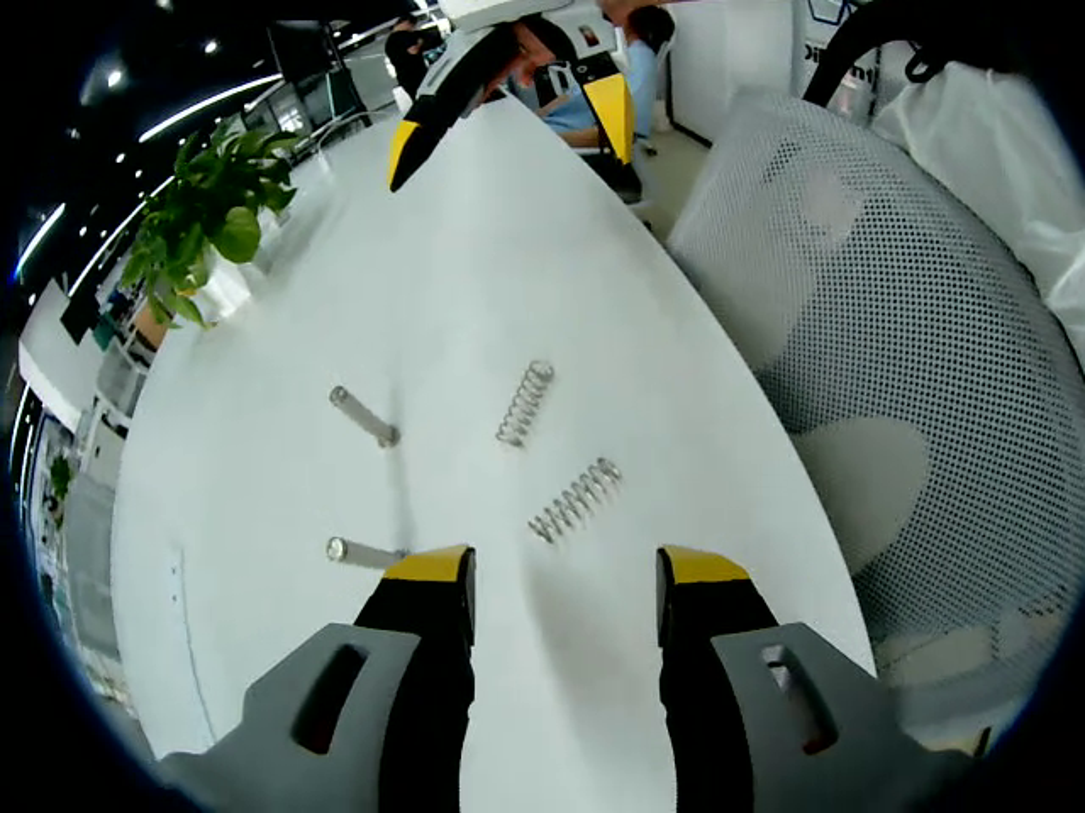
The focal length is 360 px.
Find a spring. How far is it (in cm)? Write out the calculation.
Position in the image: (578, 500)
Edges: (539, 536), (616, 466)
Size in pixels = √((616 - 539)² + (536 - 466)²) = 104 px
Real size ≈ 5.4 cm
Depth = focal length × real size / size in pixels = 360 × 5.4 / 104 = 18.7 cm
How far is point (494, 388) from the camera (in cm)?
22.6
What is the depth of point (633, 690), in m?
0.126
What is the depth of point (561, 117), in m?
0.812
